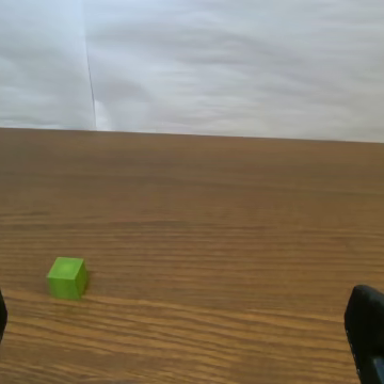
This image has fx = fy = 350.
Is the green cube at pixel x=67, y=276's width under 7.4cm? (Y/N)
Y
